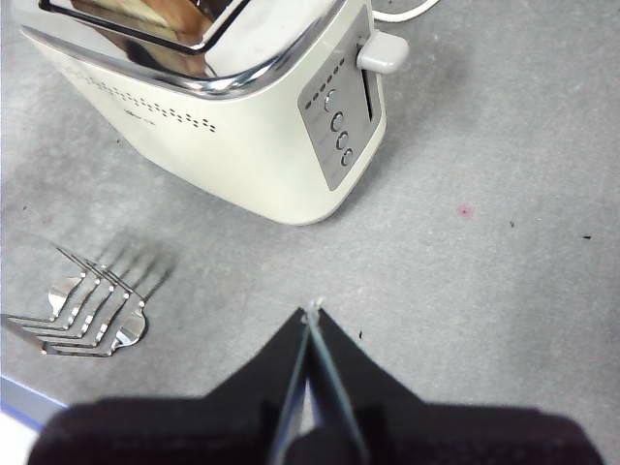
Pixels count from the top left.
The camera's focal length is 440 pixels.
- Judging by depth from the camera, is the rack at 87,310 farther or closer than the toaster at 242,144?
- Farther
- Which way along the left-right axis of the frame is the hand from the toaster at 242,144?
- Right
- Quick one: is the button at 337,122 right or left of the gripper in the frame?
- Right
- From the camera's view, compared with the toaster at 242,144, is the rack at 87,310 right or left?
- Left
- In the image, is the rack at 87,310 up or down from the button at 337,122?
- Down
